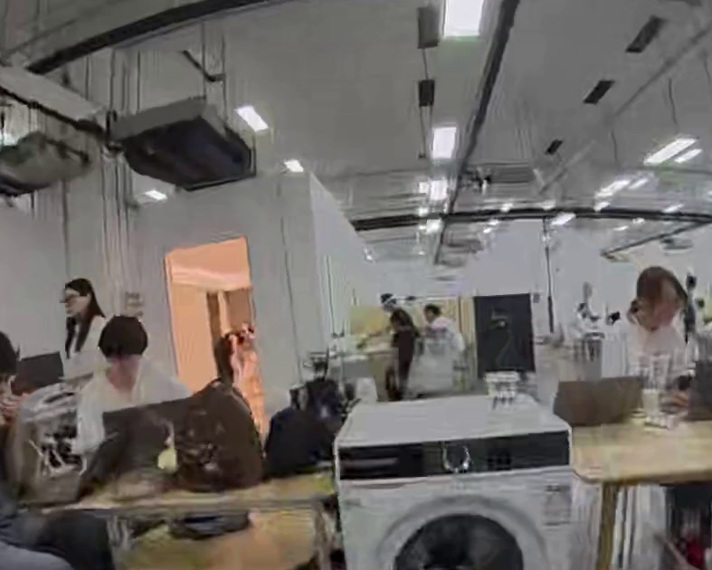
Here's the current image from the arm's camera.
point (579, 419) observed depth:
146.4 cm
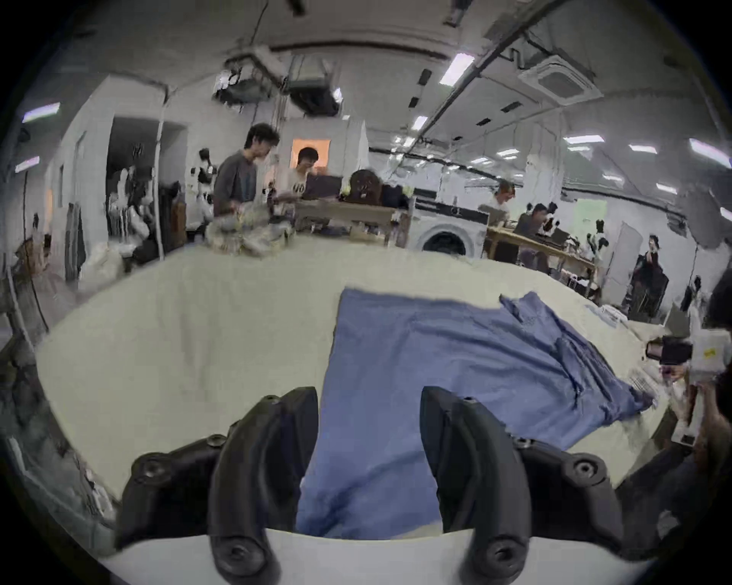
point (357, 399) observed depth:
23.8 cm
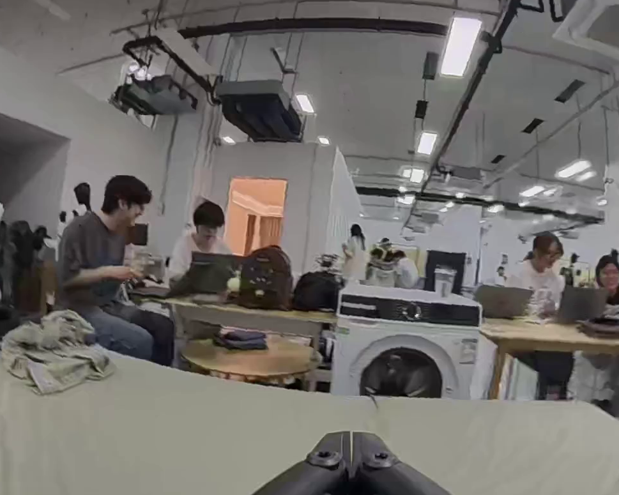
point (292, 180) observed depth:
652.8 cm
